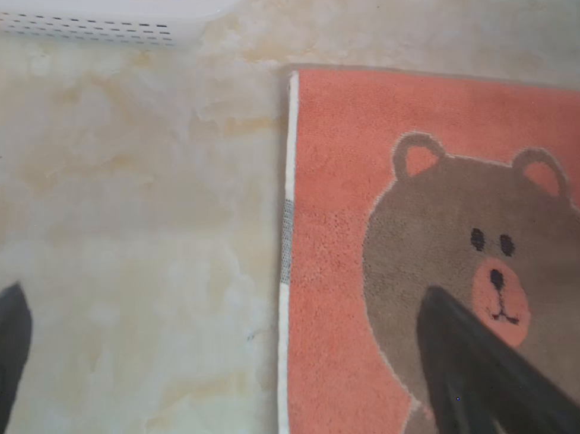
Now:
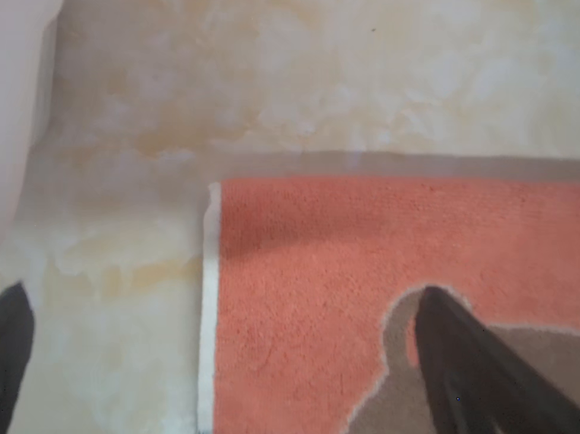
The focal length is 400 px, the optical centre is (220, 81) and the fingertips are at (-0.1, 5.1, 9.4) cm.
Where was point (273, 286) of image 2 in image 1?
[328, 124]
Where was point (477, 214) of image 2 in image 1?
[446, 97]
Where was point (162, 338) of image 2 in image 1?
[260, 159]
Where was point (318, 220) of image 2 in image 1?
[353, 90]
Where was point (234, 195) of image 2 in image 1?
[306, 76]
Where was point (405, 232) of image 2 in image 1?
[405, 103]
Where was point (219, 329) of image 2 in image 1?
[298, 143]
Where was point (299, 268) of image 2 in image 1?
[343, 116]
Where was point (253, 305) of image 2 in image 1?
[316, 134]
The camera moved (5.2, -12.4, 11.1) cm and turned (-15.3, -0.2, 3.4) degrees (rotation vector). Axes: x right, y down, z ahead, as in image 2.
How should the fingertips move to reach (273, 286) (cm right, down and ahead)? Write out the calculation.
Match in image 1: (328, 124)
Lens distortion: small
With the camera's turn undone = (328, 124) rotated by (15.3, 0.2, -3.4) degrees = (330, 10)
Disparity in y = 10 − 286 = -276 px
Pixels from centre = 10 − 81 = -71 px
Depth = (focal length × move down − pixels from centre × move ahead) / disparity = (400 × (-12.4) − (-71) × 11.1) / (-276) = (-4960 − (-788.1)) / (-276) = -4171.9 / (-276) = 15.1 cm
Right of the camera ≈ 2.0 cm
Down from the camera ≈ 7.3 cm
From the fingertips = (right, down, depth) − fingertips = (2.0, 7.3, 15.1) − (-0.1, 5.1, 9.4) = (2.1, 2.2, 5.7) cm
Would closing now pinch that exact spot? no
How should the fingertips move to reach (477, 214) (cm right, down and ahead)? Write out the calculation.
Match in image 1: (446, 97)
Lens distortion: small
With the camera's turn undone = (446, 97) rotated by (15.3, 0.2, -3.4) degrees = (452, -26)
Disparity in y = -26 − 214 = -240 px
Pixels from centre = -26 − 81 = -107 px
Depth = (focal length × move down − pixels from centre × move ahead) / disparity = (400 × (-12.4) − (-107) × 11.1) / (-240) = (-4960 − (-1187.7)) / (-240) = -3772.3 / (-240) = 15.7 cm
Right of the camera ≈ 10.1 cm
Down from the camera ≈ 4.9 cm
From the fingertips = (right, down, depth) − fingertips = (10.1, 4.9, 15.7) − (-0.1, 5.1, 9.4) = (10.2, -0.2, 6.3) cm
Would closing now pinch that exact spot? no
